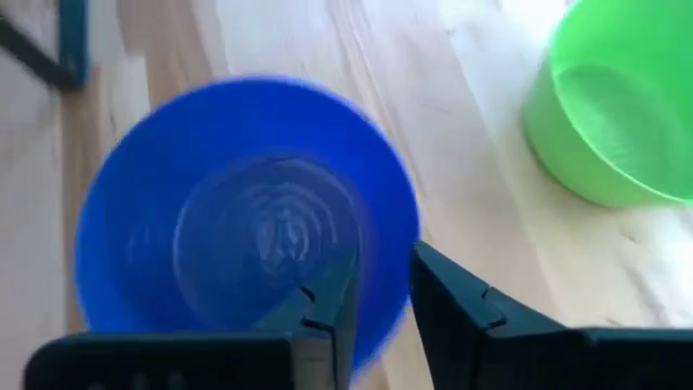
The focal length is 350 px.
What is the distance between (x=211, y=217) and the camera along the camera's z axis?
6.39 inches

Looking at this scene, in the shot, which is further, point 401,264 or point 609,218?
point 609,218

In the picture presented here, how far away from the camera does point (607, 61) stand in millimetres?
209

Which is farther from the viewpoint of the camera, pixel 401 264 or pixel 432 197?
pixel 432 197

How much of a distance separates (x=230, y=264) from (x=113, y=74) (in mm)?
127

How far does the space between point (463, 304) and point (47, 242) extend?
0.188 m

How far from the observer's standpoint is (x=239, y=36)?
203 millimetres

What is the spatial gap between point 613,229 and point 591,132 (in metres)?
0.057

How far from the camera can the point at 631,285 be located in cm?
17.6

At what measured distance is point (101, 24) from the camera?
0.649 ft

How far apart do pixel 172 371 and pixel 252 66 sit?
191 millimetres

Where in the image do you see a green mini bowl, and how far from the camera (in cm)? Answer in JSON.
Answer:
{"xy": [617, 108], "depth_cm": 20.8}

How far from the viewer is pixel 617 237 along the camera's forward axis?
0.184 meters

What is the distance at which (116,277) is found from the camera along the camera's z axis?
0.125 metres

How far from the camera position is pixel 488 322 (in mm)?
61

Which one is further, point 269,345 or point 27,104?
point 27,104

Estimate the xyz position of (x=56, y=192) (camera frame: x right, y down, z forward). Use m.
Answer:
(-0.143, -0.002, 0.167)

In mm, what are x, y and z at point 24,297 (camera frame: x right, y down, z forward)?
(-145, 44, 152)
